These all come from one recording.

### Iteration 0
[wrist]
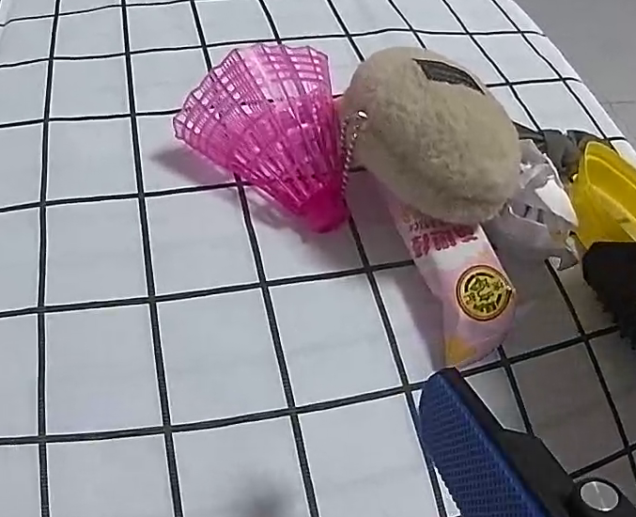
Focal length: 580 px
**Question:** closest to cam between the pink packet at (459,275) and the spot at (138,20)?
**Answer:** pink packet at (459,275)

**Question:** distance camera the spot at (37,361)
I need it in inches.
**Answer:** 6.7

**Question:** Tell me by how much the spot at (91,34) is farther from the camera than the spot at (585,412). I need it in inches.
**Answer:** 3.1

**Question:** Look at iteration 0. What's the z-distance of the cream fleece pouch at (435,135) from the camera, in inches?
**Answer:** 6.9


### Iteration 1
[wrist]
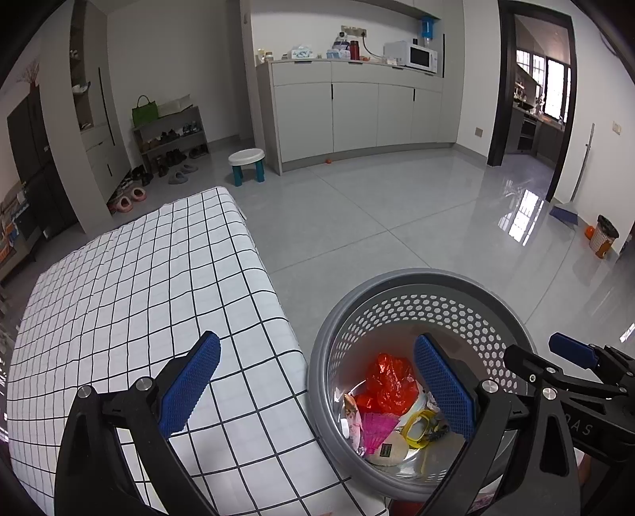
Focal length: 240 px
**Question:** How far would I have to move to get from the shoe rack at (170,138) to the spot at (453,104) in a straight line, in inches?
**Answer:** 120.6

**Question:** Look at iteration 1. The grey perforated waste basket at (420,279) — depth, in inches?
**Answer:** 11.3

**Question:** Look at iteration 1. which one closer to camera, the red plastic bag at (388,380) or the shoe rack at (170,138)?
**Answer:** red plastic bag

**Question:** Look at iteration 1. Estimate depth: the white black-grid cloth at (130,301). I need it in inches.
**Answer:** 11.7

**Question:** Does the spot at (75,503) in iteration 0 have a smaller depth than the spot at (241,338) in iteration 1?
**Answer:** Yes

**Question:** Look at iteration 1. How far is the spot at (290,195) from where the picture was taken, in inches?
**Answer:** 56.0

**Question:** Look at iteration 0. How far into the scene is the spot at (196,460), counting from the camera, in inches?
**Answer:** 6.4

